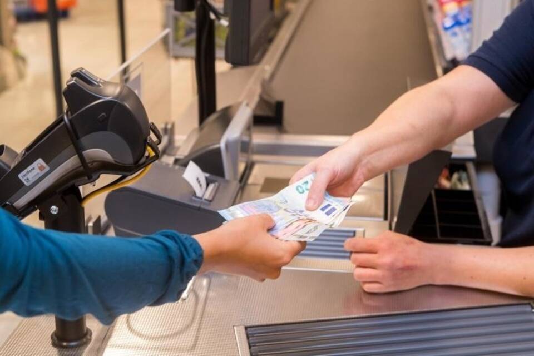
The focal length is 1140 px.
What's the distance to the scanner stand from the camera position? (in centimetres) 150 centimeters
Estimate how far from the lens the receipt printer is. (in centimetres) 181 centimeters
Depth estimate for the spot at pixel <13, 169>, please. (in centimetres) 145 centimeters
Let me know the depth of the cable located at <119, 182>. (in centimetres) 150 centimeters
